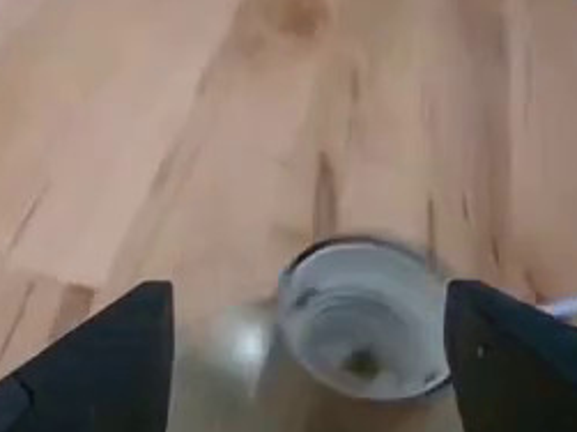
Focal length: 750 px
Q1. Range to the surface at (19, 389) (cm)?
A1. about 7.0 cm

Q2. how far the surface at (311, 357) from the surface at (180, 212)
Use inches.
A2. about 4.9 in

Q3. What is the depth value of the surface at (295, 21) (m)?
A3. about 0.354 m

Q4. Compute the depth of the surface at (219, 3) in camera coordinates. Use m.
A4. about 0.356 m

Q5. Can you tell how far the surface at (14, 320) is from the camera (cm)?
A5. about 22.6 cm

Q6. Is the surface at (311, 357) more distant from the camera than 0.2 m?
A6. no

